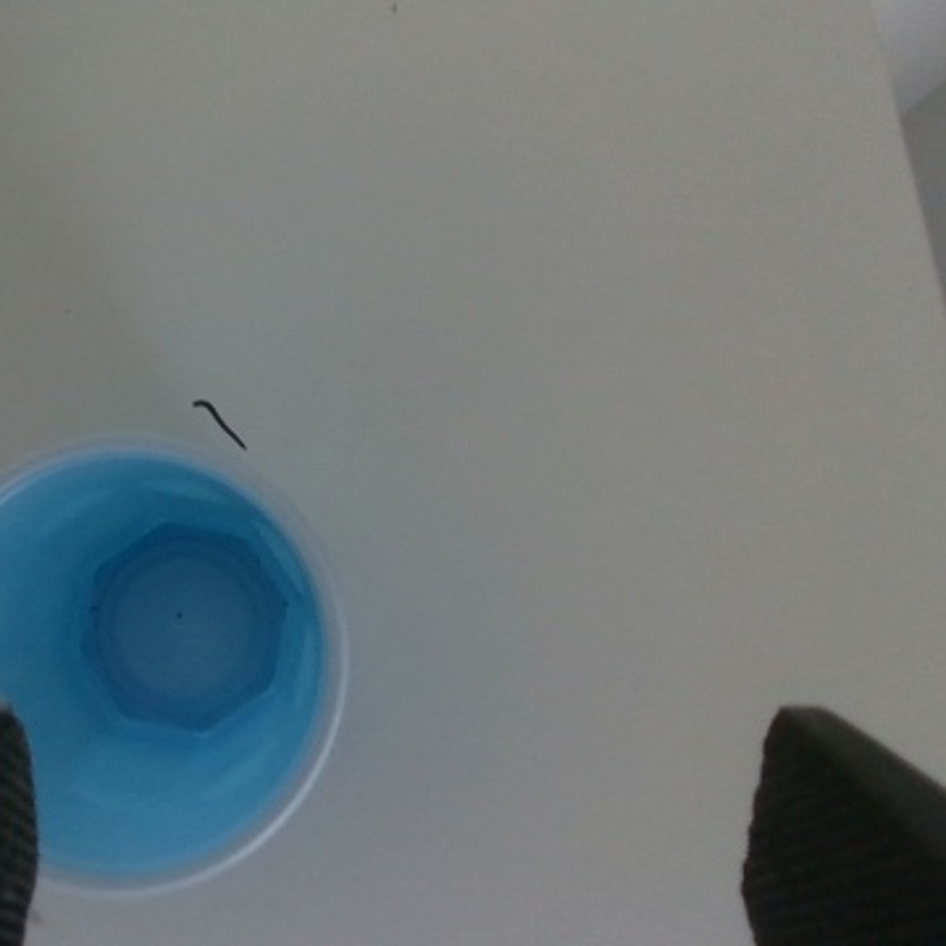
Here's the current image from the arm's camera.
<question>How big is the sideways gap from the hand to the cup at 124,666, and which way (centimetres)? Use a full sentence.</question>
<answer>Centering the tool tip on the cup at 124,666 calls for a sideways translation of 5.6 cm left.</answer>
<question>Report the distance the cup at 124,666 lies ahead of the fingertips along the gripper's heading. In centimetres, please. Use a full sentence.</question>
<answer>Projected onto the approach axis, the distance from the fingertips to the cup at 124,666 comes to 14.5 cm.</answer>
